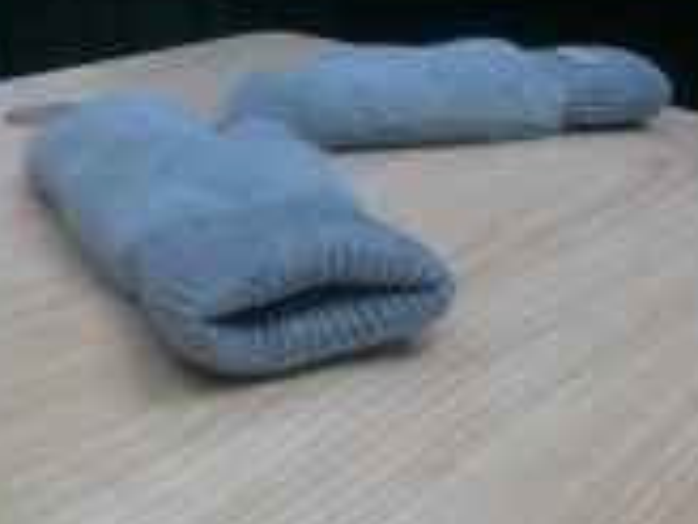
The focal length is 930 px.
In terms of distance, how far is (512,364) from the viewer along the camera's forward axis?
265 millimetres

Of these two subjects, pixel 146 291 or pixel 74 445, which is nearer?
pixel 74 445

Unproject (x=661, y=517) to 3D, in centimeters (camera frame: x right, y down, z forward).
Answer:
(6.9, 5.7, 20.5)

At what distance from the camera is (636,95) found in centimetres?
47.6

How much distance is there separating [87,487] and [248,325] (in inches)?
2.50

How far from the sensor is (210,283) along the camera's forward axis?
248 mm

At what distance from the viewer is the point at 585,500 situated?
0.210 meters

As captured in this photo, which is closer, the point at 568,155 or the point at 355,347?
the point at 355,347

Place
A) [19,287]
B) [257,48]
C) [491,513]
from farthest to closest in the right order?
[257,48] → [19,287] → [491,513]

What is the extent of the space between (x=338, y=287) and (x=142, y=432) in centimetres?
6.9

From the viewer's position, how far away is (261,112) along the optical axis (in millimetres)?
438

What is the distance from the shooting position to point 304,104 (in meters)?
0.431

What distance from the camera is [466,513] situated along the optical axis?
204 mm

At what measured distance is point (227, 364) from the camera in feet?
0.811

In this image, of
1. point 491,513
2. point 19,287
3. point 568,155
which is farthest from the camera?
point 568,155

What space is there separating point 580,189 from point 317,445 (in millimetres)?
218

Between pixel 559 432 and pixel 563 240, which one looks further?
pixel 563 240

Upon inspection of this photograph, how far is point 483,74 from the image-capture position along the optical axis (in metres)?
0.457

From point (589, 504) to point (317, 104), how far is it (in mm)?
264

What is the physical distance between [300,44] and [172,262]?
0.444 meters

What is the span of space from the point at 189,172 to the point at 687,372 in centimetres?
16.9

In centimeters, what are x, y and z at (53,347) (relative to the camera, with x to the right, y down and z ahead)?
(-8.7, 2.5, 26.7)

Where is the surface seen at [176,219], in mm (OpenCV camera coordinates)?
(-55, -13, 291)
